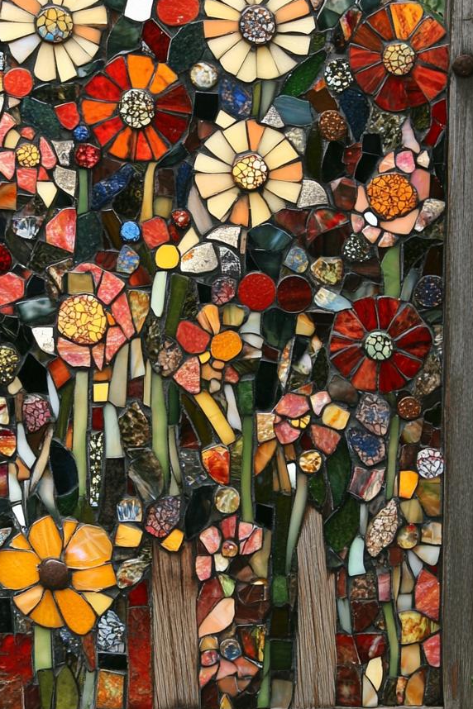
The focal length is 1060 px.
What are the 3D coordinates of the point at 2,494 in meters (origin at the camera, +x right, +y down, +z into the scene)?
(-0.42, 0.25, 1.88)

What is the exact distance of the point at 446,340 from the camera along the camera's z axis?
6.26 ft

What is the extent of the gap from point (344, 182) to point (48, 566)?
86cm

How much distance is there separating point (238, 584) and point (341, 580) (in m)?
0.19

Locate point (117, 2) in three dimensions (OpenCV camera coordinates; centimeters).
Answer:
(-20, -60, 178)

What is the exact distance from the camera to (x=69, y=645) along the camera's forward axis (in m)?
1.91

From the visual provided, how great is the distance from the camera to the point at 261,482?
6.29 ft

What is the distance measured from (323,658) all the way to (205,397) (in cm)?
53

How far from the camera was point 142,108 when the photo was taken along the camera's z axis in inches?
71.0

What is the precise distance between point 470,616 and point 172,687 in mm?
562

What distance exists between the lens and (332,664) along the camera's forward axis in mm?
1962

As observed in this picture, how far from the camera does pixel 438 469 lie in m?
1.94

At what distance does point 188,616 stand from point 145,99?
924mm

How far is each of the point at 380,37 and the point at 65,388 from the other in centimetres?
82

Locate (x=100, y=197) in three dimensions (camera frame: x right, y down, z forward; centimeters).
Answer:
(-24, -27, 182)

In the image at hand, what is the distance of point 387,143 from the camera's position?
1856 millimetres

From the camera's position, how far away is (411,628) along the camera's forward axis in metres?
1.97

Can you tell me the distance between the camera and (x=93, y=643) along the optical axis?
6.28 feet
